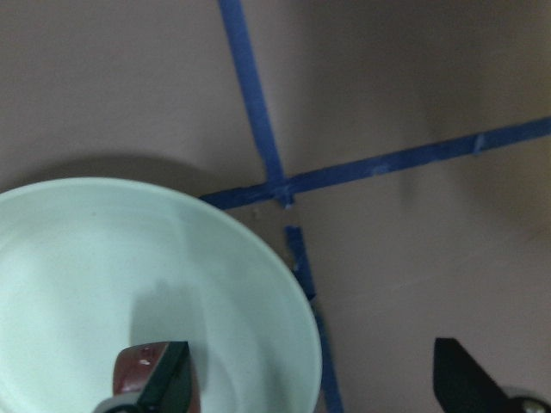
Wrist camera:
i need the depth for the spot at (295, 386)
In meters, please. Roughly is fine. Approx. 0.21 meters
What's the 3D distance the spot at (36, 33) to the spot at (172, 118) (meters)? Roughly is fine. Approx. 0.07 meters
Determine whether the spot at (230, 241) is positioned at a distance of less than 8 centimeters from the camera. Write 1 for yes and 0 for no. 0
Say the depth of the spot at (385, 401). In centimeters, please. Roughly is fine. Approx. 24 centimeters
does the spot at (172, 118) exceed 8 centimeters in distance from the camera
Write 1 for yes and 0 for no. 1
